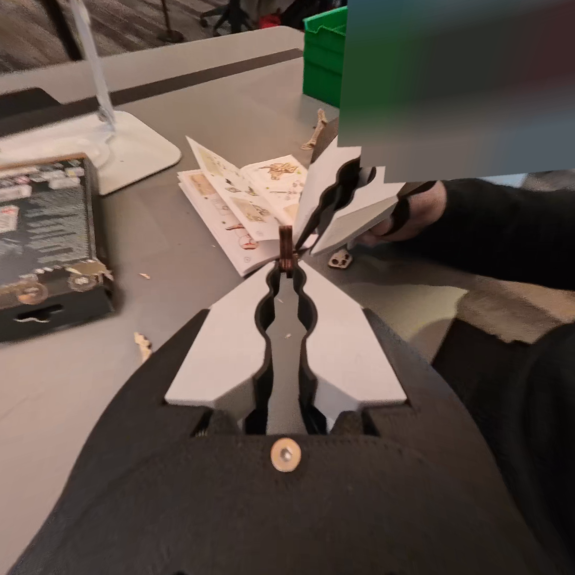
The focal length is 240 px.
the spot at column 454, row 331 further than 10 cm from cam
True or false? True.
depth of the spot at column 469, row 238 24.5 cm.
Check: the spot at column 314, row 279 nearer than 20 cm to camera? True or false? True.
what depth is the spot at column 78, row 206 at 23.8 cm.
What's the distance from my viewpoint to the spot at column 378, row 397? 6.4 cm.
